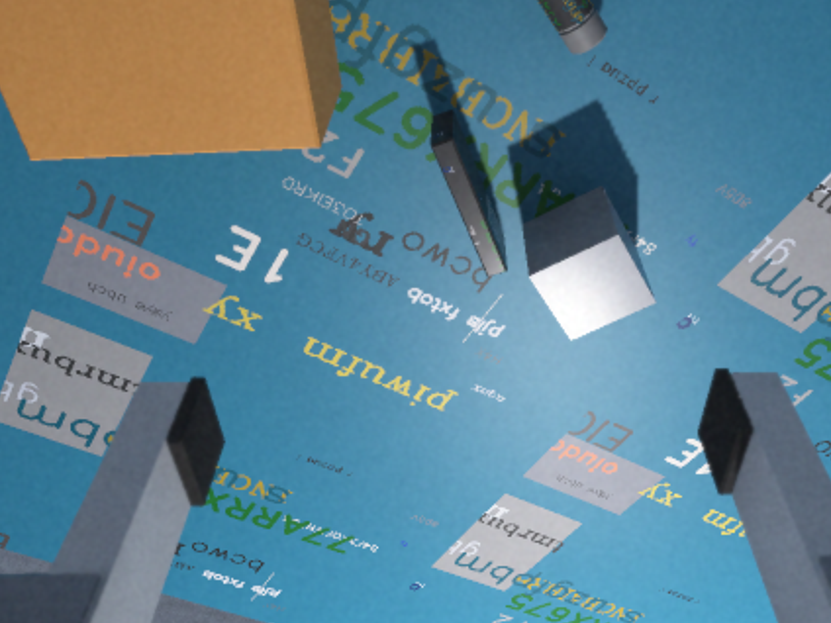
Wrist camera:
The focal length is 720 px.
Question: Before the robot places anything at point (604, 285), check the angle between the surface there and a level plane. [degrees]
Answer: 0

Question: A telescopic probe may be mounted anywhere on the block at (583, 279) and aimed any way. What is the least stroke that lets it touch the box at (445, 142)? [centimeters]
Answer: 0.8

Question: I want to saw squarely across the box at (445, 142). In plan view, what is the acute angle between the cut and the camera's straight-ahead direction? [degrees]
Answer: 67

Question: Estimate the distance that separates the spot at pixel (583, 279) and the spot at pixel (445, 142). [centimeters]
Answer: 7.1

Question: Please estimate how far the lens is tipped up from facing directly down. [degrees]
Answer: 39

